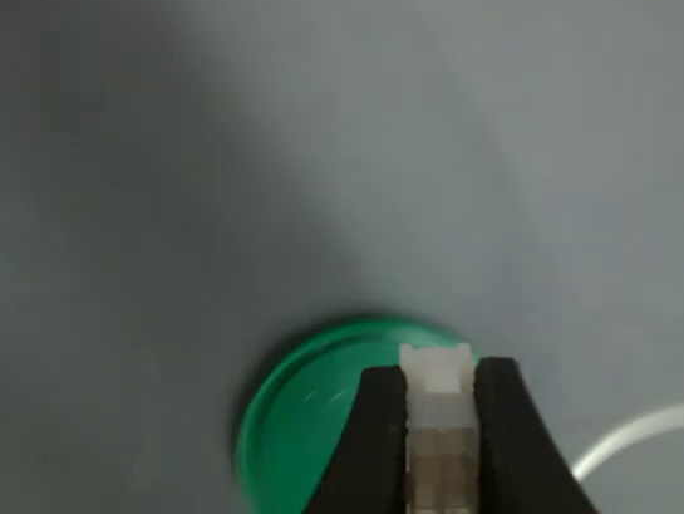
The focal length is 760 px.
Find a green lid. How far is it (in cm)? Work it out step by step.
Location: (308, 414)
Edges: (244, 487), (397, 321)
Apparent size = sqrt((397 - 244)**2 + (487 - 321)**2) = 226 px
True size ~ 6.8 cm
Distance = focal length * true size / apparent size = 760 * 6.8 / 226 = 22.9 cm
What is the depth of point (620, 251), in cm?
23.0
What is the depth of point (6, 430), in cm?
21.6
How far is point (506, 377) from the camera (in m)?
0.104
